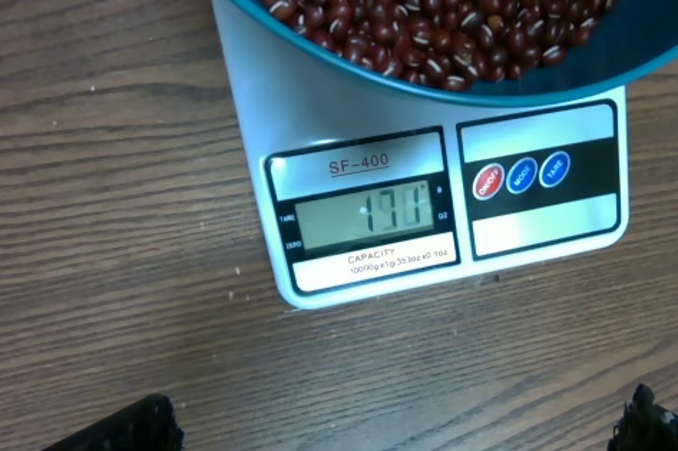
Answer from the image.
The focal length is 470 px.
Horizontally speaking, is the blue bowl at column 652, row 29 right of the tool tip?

yes

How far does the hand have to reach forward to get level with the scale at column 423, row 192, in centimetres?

10.7 centimetres

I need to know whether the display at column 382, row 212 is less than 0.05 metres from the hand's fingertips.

no

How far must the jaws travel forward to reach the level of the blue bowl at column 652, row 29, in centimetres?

6.2 centimetres

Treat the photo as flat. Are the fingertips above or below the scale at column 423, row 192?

below

